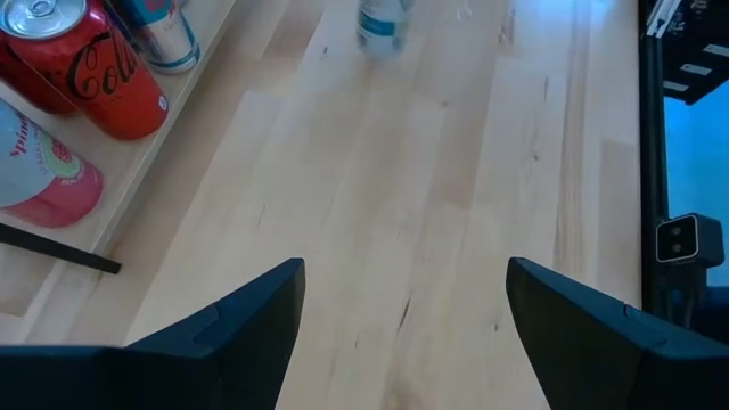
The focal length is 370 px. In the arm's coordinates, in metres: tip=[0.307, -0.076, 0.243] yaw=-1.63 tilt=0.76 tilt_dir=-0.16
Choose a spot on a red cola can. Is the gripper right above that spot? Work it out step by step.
Red cola can: at (18, 75)
Where the gripper would land: (354, 337)
Error right in the picture ≈ -0.283 m
Error up in the picture ≈ 0.190 m
Picture right, in the arm's axes = (cos(yaw), sin(yaw)) = (cos(-1.63), sin(-1.63)) = (-0.059, -0.998)
Picture up, in the arm's axes = (-sin(yaw), cos(yaw)) = (0.998, -0.059)
Move = error right × picture right + error up × picture up = -0.283 × (-0.059, -0.998) + 0.190 × (0.998, -0.059) = (0.206, 0.271) m
Goal = tip + move = (0.307, -0.076) + (0.206, 0.271) = (0.513, 0.195) m
Length of the move = √(0.206² + 0.271²) = 0.340 m
Lined up (within 0.02 m)? 0.340 ≥ 0.02, so no
